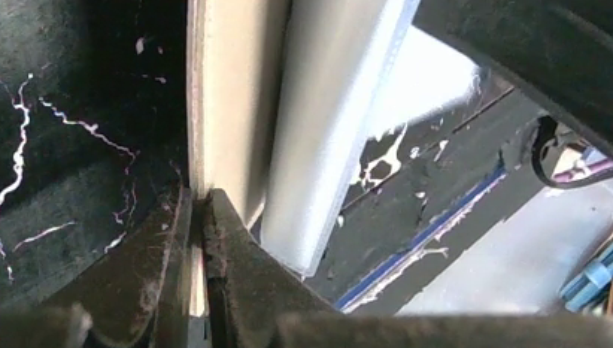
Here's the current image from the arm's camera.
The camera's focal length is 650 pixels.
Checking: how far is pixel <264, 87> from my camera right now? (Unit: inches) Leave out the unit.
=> 5.9
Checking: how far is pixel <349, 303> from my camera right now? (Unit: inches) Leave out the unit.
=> 13.1
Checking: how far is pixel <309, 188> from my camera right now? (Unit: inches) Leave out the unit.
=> 6.2
